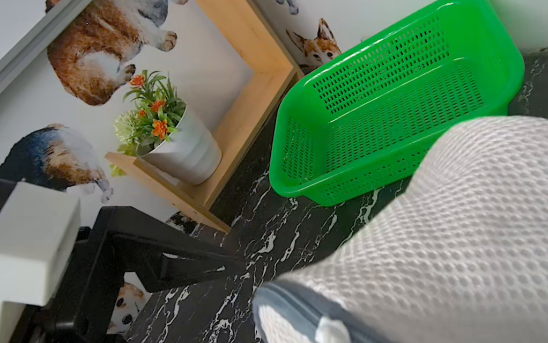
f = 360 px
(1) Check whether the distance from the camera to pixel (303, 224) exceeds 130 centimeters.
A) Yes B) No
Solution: B
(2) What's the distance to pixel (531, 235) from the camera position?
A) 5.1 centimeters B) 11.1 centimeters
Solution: B
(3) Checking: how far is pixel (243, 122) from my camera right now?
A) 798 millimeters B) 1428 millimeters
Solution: A
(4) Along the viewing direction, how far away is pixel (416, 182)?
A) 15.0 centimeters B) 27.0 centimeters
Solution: A
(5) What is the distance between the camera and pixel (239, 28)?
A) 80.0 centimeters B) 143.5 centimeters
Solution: A
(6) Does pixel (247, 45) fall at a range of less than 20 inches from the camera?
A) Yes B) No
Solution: B
